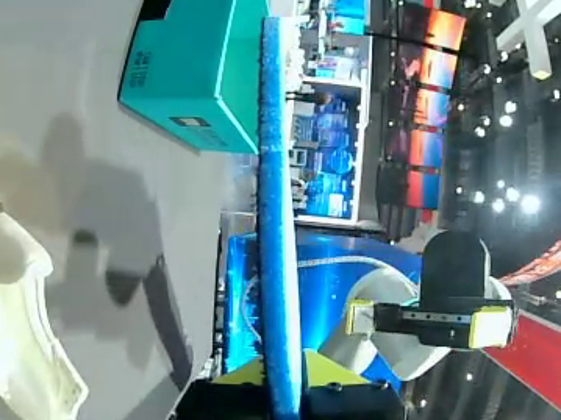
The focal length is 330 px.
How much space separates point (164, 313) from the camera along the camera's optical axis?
619mm

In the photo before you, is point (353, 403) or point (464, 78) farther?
point (464, 78)

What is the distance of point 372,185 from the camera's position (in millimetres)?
6974

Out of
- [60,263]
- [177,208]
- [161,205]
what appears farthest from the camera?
[177,208]

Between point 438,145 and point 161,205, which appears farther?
point 438,145

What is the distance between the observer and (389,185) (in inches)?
270.22

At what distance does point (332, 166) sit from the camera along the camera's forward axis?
279.13 inches

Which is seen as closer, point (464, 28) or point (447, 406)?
point (447, 406)

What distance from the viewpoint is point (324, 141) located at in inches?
277.43

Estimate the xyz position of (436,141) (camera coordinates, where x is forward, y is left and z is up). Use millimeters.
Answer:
(6579, -3387, 1558)

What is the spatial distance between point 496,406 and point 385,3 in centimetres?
860.9

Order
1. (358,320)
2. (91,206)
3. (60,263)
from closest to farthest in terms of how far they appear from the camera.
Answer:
(358,320) → (60,263) → (91,206)

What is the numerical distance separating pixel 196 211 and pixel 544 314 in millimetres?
5440

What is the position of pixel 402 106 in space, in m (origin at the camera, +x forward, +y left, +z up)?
(6.620, -2.605, 2.285)

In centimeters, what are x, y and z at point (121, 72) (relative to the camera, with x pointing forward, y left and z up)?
(38.0, 21.5, 18.6)

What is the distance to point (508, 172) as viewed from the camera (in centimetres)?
496.2

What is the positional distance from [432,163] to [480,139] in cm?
123.6

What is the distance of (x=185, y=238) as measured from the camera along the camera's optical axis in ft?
2.349

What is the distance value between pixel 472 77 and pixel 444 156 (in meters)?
1.973

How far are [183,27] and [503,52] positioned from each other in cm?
709.8

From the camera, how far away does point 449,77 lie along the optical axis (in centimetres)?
627.3

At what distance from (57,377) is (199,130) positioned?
1.454 ft

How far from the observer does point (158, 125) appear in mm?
518
